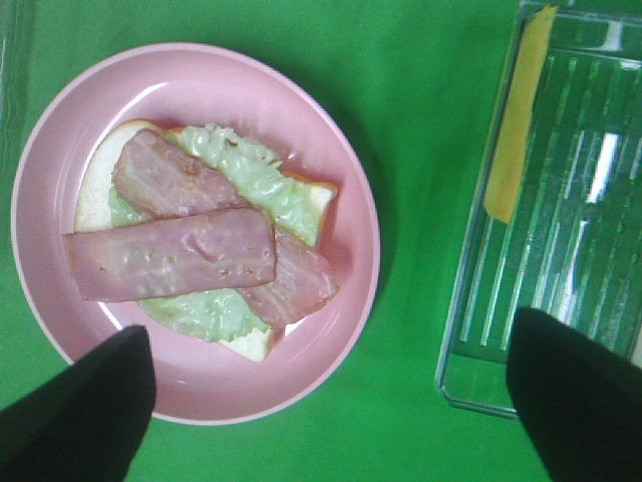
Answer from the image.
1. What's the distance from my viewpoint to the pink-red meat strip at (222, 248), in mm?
~266 mm
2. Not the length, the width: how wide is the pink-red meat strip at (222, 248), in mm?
~42 mm
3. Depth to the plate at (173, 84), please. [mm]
~283 mm
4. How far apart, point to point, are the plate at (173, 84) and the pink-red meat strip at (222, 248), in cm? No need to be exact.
~10 cm
